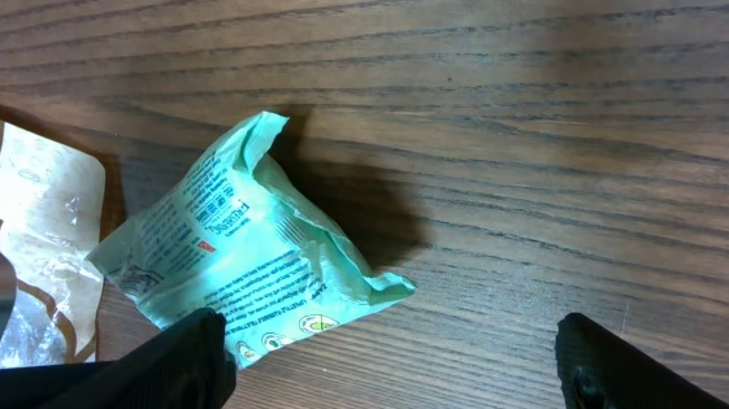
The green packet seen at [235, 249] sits 7 centimeters from the gripper's fingertips.
